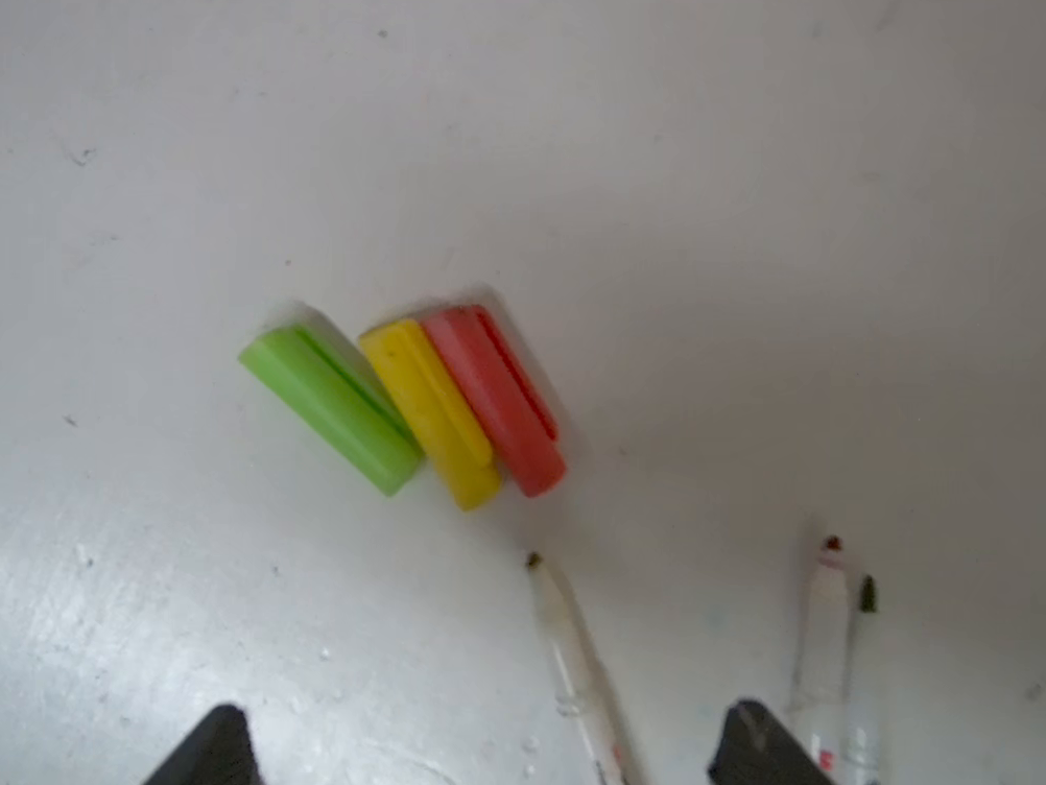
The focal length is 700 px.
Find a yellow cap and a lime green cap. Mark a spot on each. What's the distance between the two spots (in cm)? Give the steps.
Yellow cap: pixel (432, 412), depth ~ 14.6 cm
Lime green cap: pixel (333, 407), depth ~ 14.8 cm
Difference across the image ~ 2.1 cm
Depth difference = 14.8 - 14.6 = 0.2 cm
Total distance = sqrt(difference across the image**2 + depth difference**2) = sqrt(2.1**2 + 0.2**2) = 2.1 cm
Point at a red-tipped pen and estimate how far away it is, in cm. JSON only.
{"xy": [821, 637], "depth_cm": 15.5}
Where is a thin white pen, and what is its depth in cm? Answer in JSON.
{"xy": [584, 689], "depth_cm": 15.5}
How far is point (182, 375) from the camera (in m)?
0.155
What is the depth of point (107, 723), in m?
0.154
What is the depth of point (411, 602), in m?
0.155
